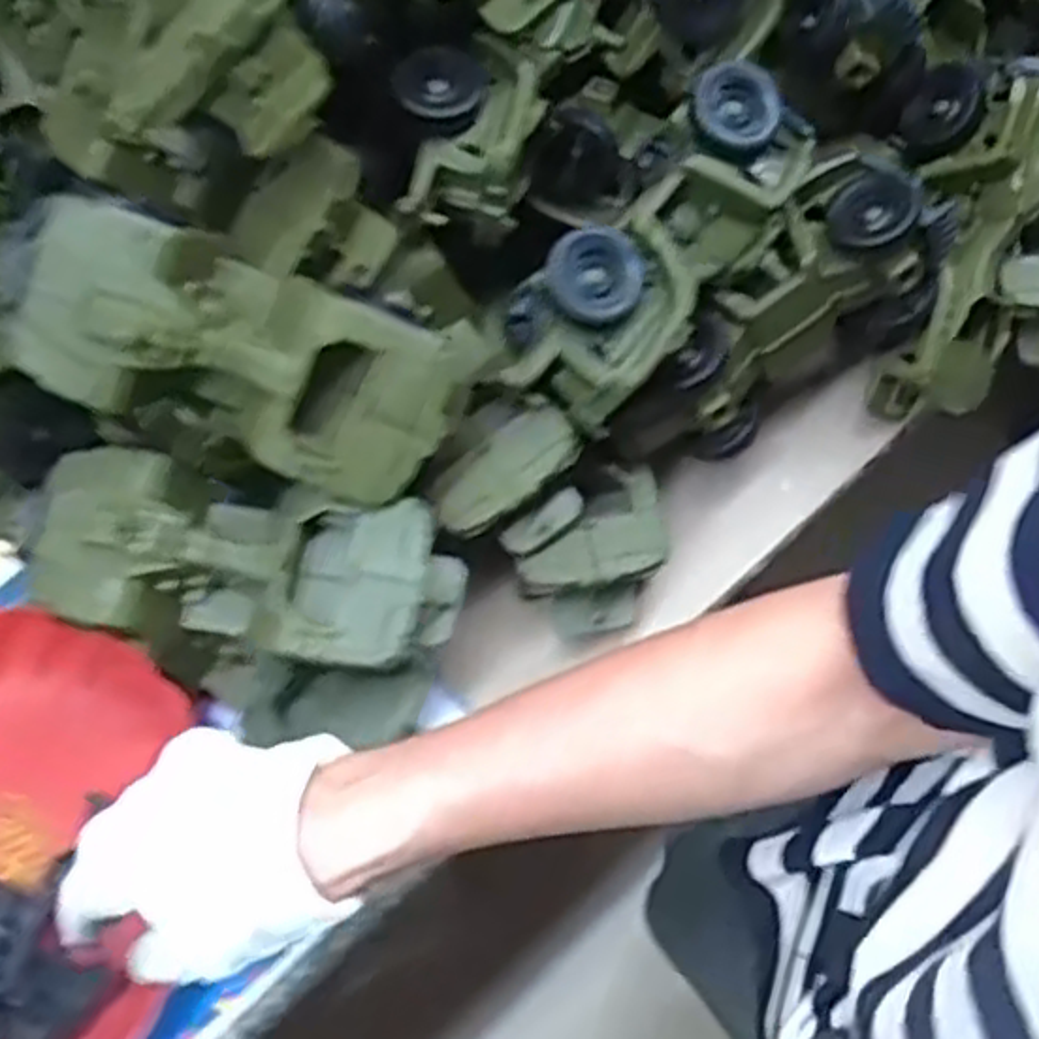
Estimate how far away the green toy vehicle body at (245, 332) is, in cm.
48.0
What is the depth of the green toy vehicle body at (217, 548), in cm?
51.4
